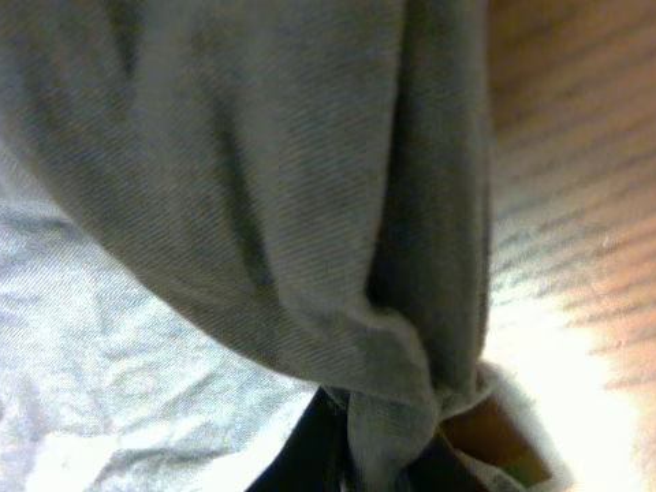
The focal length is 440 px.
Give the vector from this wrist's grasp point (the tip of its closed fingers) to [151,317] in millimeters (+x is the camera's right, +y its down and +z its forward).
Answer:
(-44, -19, 1)

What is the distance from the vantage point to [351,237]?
7.0 centimetres

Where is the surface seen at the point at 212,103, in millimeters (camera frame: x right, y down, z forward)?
(-17, -21, 66)

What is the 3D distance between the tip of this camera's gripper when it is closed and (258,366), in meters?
0.025

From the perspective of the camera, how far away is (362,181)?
67 mm

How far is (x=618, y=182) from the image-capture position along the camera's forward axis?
0.072 metres

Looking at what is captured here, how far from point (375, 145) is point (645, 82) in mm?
43

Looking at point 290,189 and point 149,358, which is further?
point 149,358

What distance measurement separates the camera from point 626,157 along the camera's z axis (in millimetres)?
70

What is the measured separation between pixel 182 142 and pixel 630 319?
9.3 cm

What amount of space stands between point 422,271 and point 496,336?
2.9 centimetres

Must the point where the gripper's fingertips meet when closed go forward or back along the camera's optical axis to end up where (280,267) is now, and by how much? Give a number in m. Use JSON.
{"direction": "back", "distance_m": 0.019}

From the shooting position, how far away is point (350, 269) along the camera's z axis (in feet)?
0.237

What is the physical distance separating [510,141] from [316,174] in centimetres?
3.3

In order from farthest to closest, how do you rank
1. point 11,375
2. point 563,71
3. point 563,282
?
point 11,375
point 563,282
point 563,71

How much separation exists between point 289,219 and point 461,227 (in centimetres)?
2.9

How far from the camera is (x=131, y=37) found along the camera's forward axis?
65 millimetres

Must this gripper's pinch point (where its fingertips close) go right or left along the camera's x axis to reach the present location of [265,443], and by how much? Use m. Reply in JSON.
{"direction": "left", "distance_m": 0.023}

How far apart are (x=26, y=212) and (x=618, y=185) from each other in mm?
107

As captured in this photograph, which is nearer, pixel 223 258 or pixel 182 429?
pixel 223 258

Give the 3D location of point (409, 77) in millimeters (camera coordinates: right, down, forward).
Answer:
(12, -24, 63)

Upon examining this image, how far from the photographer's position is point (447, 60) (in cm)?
6.1

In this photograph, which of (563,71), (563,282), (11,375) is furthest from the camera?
(11,375)

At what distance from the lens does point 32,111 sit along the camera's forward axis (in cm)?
7.0

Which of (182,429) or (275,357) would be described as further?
(182,429)

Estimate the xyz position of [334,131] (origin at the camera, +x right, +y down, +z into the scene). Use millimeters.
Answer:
(1, -16, 64)

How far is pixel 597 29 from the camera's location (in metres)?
0.061
